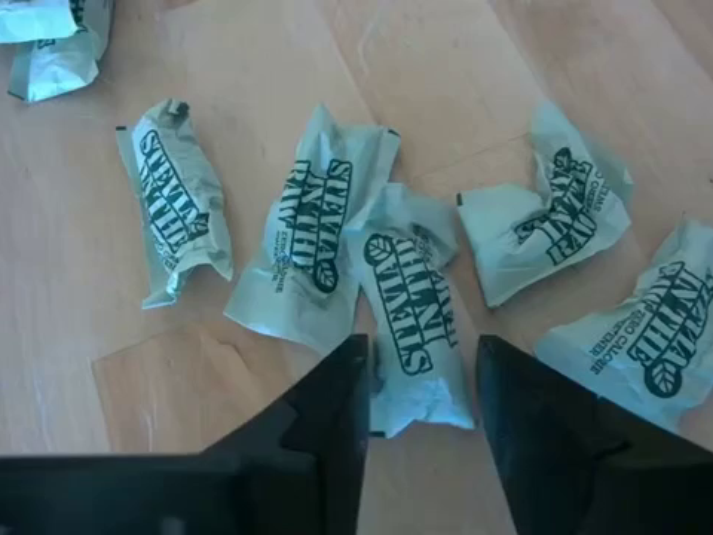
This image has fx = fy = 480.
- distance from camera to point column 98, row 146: 13.3 cm
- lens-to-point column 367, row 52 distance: 13.6 cm
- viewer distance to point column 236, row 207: 12.4 cm
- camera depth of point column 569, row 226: 10.7 cm
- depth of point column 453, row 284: 11.4 cm
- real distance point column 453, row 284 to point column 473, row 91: 5.5 cm
